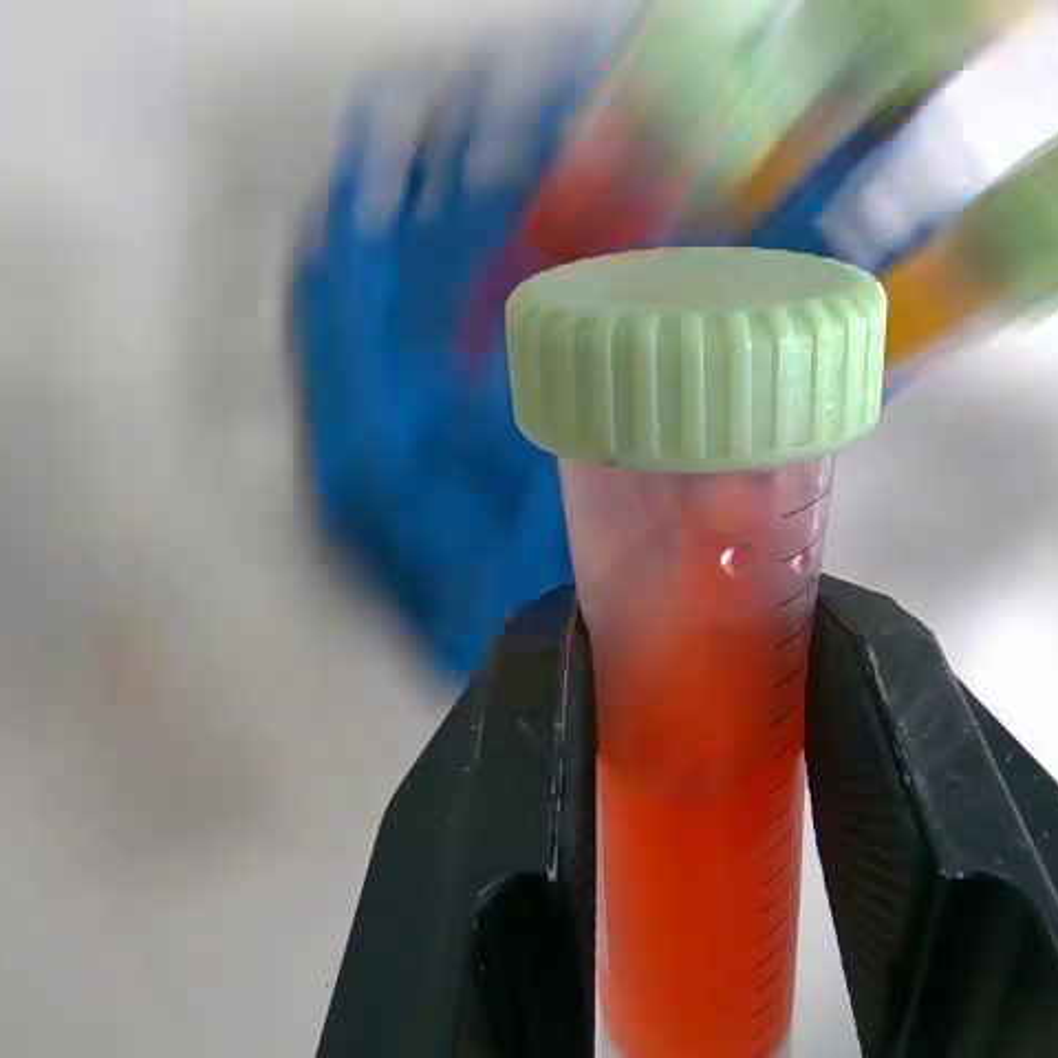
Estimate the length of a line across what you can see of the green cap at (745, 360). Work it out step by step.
Real span ≈ 3.2 cm
Opposite edges: (512, 360), (882, 360)
Span in the image = 882 - 512 = 370 px
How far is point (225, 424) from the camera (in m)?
0.201
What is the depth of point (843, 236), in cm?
24.7
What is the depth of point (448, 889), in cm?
5.8
